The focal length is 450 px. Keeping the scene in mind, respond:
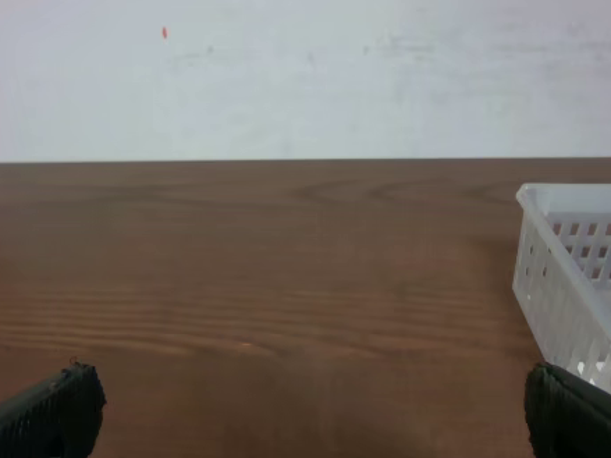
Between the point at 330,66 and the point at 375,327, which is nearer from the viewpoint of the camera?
the point at 375,327

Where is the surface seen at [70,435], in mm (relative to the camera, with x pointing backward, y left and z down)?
(-86, 45, 39)

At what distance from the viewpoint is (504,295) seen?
368 mm

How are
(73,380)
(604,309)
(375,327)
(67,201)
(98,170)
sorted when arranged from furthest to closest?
(98,170), (67,201), (375,327), (604,309), (73,380)

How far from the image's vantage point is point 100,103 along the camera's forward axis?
58.1 cm

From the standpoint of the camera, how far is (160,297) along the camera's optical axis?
14.93 inches

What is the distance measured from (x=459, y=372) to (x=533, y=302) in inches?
3.08

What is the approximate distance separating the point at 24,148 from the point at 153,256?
0.34 meters

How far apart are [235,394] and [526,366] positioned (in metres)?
0.20

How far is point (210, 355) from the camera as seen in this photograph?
323 millimetres

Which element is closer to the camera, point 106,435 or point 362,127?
point 106,435

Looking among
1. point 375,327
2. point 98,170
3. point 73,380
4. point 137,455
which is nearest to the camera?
point 73,380

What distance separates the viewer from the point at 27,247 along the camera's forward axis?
0.45m

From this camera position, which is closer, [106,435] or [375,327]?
[106,435]

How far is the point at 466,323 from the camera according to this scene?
341 millimetres

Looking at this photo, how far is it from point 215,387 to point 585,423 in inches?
10.20

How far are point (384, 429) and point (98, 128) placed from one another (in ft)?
1.73

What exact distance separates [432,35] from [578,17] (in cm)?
16.1

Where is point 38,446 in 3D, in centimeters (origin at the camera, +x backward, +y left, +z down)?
(-7.7, 4.6, 3.7)

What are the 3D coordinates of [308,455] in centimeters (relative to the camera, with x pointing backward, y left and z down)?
(-25.6, -0.2, 12.9)

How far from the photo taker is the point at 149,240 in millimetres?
455

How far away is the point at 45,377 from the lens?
309mm

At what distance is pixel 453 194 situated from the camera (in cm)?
52.1
